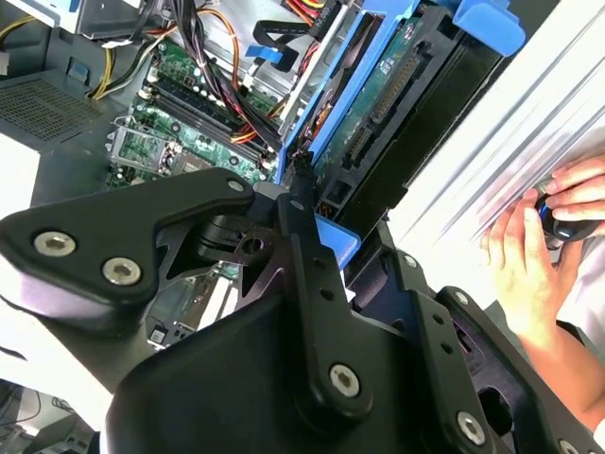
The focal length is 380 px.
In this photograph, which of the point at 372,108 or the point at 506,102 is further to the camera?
the point at 506,102

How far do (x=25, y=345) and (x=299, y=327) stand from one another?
0.158ft

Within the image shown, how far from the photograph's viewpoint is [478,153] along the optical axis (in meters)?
0.43

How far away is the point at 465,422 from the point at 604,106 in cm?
46.8

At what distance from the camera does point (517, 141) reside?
1.381 feet

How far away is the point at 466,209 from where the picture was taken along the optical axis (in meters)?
0.47

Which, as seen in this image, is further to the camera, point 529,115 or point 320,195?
point 529,115

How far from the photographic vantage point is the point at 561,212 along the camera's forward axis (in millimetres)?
400

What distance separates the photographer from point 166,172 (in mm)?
456

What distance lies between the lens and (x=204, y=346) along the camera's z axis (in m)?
0.07

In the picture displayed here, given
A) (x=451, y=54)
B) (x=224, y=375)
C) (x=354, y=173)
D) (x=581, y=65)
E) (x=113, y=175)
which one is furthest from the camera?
(x=113, y=175)

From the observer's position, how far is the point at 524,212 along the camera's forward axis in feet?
1.38

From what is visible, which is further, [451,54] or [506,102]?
[506,102]

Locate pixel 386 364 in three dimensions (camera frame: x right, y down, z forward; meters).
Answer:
(0.018, 0.030, 0.080)

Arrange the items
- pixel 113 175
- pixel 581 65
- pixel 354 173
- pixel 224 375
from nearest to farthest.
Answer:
1. pixel 224 375
2. pixel 354 173
3. pixel 581 65
4. pixel 113 175

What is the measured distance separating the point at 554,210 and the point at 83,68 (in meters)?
0.54

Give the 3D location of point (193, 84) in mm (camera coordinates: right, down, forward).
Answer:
(-114, -149, 395)

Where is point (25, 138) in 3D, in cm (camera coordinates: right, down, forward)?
(-22.9, -7.2, 30.7)

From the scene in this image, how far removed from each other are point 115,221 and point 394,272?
0.260 ft

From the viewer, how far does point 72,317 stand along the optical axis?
0.06 metres

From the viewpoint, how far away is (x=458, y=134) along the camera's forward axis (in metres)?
0.42

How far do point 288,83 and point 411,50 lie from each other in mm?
321

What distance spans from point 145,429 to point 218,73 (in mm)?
342
